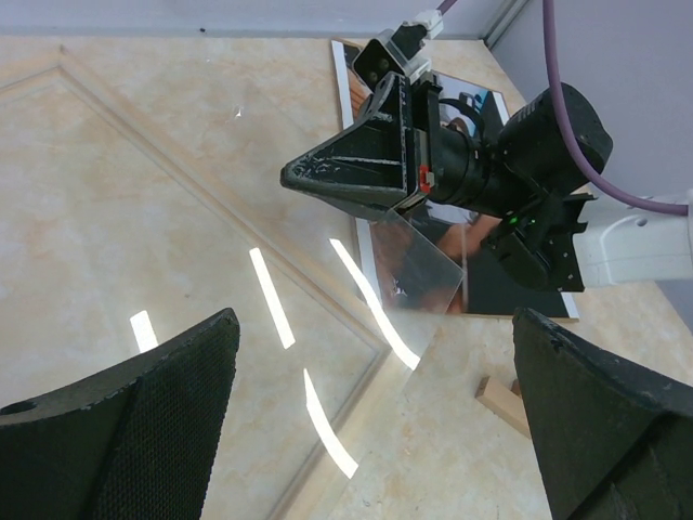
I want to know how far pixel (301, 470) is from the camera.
371 mm.
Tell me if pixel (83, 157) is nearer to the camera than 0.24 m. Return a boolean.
False
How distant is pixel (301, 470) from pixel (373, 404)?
82 mm.
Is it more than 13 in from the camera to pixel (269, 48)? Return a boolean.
True
